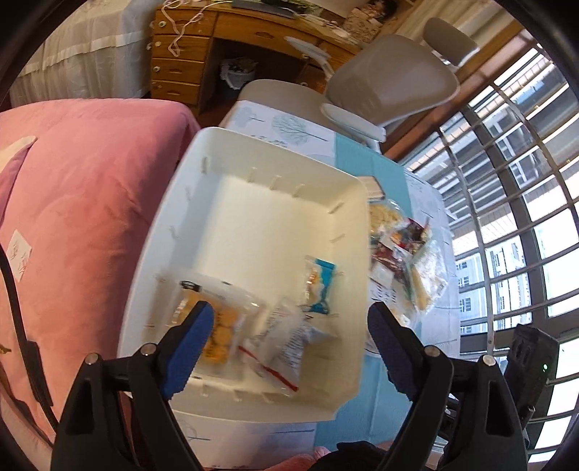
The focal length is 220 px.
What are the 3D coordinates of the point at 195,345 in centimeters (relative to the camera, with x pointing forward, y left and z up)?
(8.9, 4.3, -4.6)

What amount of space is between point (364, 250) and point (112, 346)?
1.644 feet

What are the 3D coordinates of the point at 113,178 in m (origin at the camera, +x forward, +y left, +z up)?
(0.368, 0.390, 0.151)

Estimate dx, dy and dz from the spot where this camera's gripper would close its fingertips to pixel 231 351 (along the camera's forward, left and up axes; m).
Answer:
(0.090, 0.063, -0.081)

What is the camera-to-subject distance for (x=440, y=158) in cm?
75.6

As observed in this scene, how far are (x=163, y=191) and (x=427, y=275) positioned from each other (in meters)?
0.656

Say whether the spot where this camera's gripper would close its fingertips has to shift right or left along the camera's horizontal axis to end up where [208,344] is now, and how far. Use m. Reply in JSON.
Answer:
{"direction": "left", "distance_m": 0.083}

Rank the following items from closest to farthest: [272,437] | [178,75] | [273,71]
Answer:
[272,437] < [178,75] < [273,71]

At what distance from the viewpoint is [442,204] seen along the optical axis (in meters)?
0.586

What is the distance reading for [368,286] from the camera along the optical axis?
0.251 m

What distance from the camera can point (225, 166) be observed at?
1.019ft

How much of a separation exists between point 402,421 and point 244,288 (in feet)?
1.338

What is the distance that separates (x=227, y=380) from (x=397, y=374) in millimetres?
237

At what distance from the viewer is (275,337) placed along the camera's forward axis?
22.7 cm

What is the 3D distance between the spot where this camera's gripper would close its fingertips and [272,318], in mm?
117

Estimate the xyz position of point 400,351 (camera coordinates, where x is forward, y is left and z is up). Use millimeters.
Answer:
(76, -45, -43)

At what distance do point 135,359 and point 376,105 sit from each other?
872mm

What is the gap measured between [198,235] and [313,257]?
0.164 metres

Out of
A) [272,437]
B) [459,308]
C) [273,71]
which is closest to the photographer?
[272,437]

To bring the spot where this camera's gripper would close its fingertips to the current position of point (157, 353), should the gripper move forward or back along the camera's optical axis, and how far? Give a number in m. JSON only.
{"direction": "back", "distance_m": 0.061}

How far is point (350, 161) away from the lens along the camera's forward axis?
0.458 m

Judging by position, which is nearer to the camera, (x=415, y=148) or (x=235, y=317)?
(x=235, y=317)

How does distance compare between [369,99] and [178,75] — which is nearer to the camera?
[369,99]

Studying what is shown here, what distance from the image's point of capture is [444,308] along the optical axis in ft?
1.417

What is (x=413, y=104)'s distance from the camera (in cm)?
52.3

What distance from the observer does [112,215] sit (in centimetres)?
35.9

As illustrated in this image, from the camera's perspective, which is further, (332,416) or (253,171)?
(253,171)
